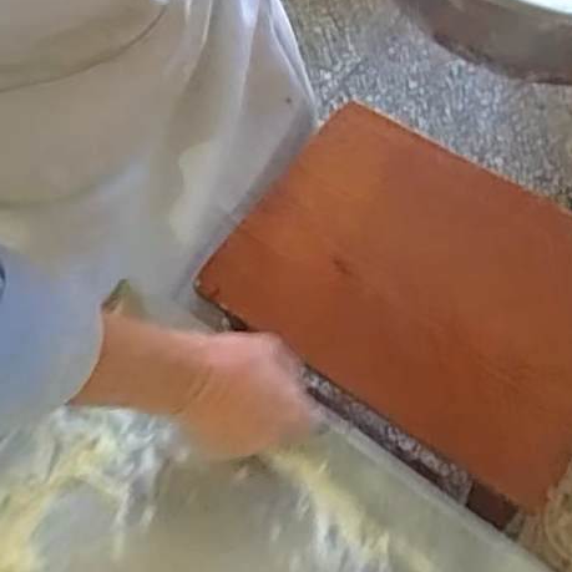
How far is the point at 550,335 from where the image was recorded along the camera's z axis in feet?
2.180

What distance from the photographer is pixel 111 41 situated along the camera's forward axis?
47.9 centimetres

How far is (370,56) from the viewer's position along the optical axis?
1.415 metres

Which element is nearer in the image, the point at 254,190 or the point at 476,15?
the point at 476,15

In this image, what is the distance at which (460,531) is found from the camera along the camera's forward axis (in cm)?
51.1

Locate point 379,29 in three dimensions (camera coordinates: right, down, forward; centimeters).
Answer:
(17.9, -48.6, 143.9)

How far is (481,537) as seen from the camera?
50.6 centimetres

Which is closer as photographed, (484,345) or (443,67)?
(484,345)

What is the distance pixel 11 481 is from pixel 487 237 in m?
0.448

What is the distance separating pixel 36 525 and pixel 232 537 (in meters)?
0.143

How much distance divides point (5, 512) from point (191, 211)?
0.275 meters

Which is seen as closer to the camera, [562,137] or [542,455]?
[542,455]

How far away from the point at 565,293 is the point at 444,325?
0.377ft

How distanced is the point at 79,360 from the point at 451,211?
0.421 m

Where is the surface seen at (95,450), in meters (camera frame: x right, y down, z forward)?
(-0.142, 0.123, 0.604)

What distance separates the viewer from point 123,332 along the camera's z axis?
1.478 ft

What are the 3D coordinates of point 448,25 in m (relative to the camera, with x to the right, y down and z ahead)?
(0.071, -0.113, 0.328)

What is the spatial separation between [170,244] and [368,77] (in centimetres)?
83.8

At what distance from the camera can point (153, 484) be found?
591 millimetres

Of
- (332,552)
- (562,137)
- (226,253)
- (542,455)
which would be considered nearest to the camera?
(332,552)

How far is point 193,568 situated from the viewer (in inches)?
22.12

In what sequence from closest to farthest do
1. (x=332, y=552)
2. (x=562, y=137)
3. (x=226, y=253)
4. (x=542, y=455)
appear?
(x=332, y=552), (x=542, y=455), (x=226, y=253), (x=562, y=137)

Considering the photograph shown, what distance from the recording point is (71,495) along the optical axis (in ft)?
1.945
